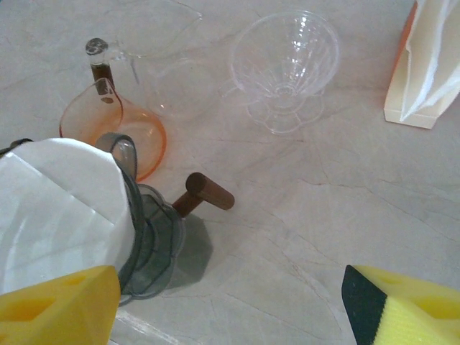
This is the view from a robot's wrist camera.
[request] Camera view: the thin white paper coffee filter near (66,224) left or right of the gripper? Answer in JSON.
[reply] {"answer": "left"}
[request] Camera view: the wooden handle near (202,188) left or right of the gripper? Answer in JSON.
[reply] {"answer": "left"}
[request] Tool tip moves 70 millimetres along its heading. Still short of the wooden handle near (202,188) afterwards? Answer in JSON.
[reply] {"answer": true}
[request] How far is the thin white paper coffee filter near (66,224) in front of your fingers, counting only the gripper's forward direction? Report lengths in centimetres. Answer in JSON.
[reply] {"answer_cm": 7.9}
